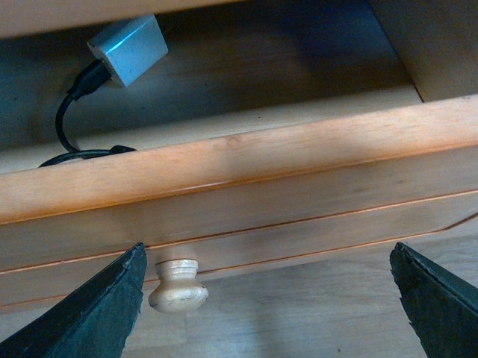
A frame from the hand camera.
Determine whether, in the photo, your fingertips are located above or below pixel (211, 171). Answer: below
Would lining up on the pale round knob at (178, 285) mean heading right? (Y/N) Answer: N
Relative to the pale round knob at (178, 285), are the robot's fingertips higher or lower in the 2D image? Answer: higher
